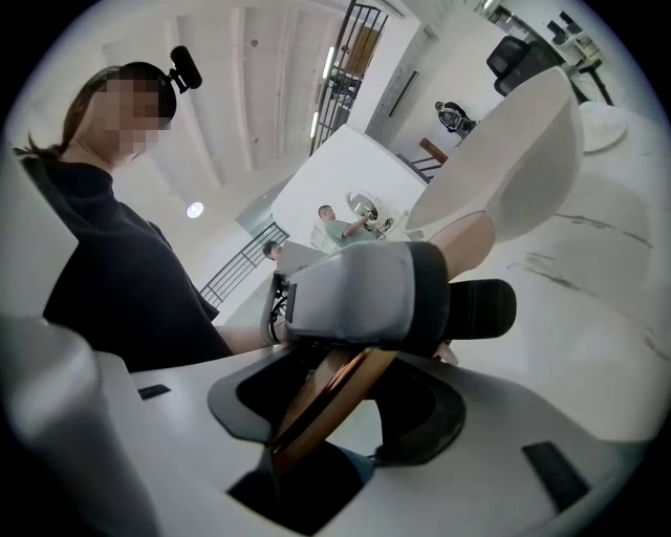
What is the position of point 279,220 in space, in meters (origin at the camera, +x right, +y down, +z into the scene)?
(-1.855, -1.591, 4.874)

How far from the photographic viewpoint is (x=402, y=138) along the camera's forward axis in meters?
3.147

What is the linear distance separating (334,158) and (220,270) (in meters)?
4.585

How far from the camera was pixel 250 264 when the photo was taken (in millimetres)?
4692

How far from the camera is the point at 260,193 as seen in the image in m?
5.607

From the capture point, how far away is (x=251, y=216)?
5.439 metres

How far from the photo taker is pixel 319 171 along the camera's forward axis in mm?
2361

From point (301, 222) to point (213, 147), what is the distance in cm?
408.8

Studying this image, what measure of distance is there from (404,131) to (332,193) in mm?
2720

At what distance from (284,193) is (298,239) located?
171.9cm

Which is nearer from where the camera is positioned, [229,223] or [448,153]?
[448,153]

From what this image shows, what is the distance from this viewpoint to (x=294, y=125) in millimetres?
4975

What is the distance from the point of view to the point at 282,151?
19.004 ft

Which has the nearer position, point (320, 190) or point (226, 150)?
point (320, 190)

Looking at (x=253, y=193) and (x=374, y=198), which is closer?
(x=374, y=198)

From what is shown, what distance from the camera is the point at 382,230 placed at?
1935 millimetres

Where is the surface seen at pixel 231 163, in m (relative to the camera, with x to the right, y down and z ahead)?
(-3.914, -3.969, 4.600)
